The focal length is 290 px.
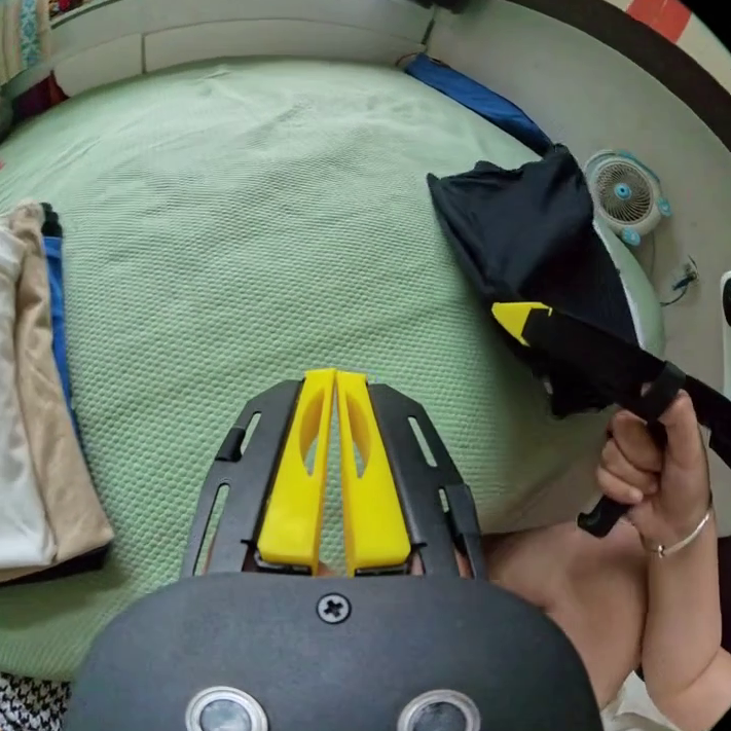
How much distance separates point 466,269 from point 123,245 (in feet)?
1.339

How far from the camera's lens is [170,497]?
179 millimetres

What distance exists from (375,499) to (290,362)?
7.64 inches

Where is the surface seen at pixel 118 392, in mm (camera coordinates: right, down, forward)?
(-212, 19, 192)

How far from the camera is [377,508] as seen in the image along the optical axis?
0.070m

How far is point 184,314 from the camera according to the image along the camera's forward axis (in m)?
0.236

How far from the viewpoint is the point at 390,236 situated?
0.344 m

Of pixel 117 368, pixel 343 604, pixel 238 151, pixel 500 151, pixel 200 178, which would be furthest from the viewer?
pixel 500 151

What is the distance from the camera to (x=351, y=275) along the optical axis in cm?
30.5

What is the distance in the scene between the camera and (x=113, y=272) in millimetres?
227

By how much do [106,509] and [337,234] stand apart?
36.8 centimetres

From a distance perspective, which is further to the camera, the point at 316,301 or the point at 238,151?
the point at 238,151

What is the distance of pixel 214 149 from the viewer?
0.350 meters

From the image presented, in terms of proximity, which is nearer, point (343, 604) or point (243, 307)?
point (343, 604)

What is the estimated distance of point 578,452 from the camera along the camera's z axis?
0.322m

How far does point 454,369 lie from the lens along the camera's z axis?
29.1cm

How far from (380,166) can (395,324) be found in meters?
0.312

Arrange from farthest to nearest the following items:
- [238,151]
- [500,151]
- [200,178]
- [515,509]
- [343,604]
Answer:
[500,151] > [238,151] > [200,178] > [515,509] > [343,604]

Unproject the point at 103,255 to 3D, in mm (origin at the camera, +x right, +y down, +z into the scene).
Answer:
(-288, -132, 228)

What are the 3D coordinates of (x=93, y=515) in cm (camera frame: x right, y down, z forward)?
(-19.3, 10.4, 12.9)

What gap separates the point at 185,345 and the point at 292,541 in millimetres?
227

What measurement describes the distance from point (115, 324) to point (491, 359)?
1.282 ft

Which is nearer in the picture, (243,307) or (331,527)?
(331,527)
